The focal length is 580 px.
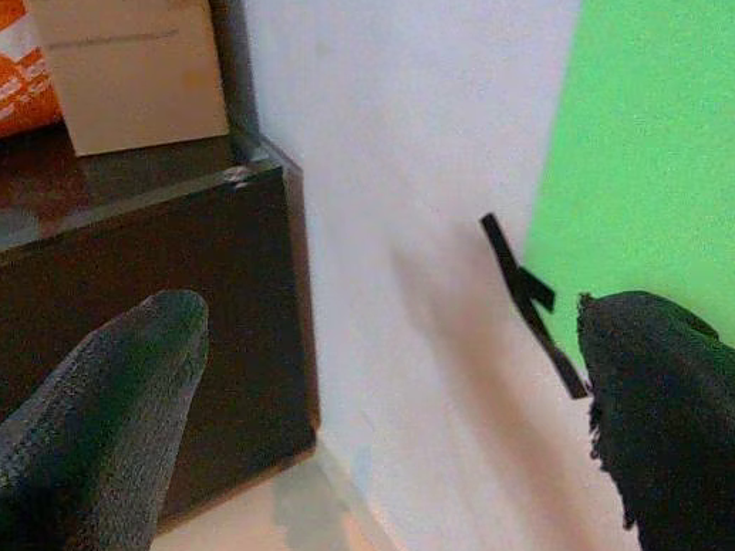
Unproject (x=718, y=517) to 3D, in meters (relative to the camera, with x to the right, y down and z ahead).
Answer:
(0.042, 0.029, 0.071)

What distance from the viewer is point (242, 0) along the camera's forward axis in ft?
1.964

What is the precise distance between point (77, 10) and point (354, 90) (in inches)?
11.59

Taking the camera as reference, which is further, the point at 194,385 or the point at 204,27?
the point at 204,27

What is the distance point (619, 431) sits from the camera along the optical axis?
91mm

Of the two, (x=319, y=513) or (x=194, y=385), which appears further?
(x=319, y=513)

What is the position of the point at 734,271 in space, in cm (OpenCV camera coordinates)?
(14.6, -0.2, 23.3)

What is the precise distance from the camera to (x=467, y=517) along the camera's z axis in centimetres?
56.5

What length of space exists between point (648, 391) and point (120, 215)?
542 millimetres

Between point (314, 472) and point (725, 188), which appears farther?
point (314, 472)

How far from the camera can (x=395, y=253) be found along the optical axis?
49.7cm

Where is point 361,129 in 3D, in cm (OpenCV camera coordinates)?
(-0.5, -12.1, 47.4)

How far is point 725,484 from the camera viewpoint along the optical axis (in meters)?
0.069

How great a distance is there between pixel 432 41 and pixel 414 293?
8.46 inches

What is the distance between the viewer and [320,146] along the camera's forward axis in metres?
0.560

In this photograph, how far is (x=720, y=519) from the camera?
71 millimetres

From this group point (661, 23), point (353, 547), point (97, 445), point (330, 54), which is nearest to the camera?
point (97, 445)

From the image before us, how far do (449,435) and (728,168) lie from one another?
371 millimetres

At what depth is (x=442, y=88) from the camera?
35.8cm

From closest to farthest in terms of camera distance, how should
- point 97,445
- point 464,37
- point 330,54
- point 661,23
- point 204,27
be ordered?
point 97,445
point 661,23
point 464,37
point 330,54
point 204,27

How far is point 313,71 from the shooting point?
0.520 metres

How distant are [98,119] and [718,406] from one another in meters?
0.648

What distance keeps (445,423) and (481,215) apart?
0.243 metres
